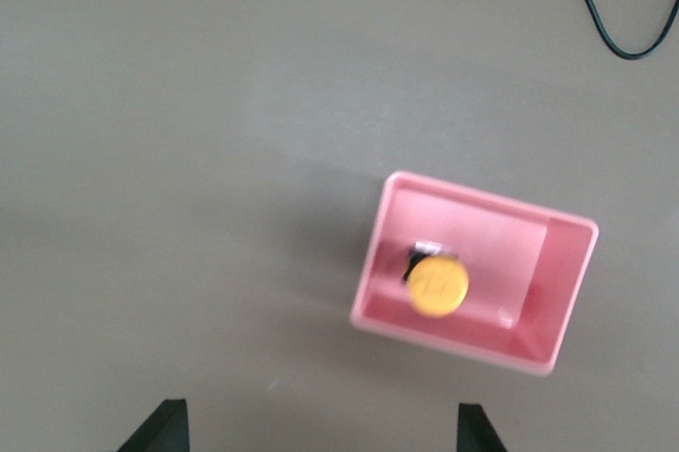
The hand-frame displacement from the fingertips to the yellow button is 6.4 cm right, 1.8 cm up and 14.4 cm forward.
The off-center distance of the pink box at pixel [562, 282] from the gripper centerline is 16.2 cm right.
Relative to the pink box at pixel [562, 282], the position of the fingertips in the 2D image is lower.
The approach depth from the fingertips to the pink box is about 17.2 cm.
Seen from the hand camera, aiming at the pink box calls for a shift up.
